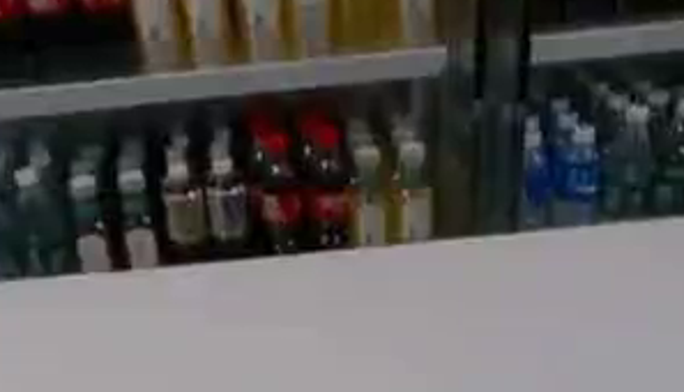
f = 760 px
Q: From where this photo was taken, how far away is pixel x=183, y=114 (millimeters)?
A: 1341 mm
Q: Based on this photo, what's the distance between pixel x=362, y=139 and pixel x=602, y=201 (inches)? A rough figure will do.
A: 16 in
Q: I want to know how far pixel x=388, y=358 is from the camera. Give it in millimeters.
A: 348 mm
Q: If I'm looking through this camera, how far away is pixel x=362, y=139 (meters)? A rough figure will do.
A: 1.25 m
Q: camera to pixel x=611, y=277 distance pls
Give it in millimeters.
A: 405 mm
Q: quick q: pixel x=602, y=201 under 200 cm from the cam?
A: yes
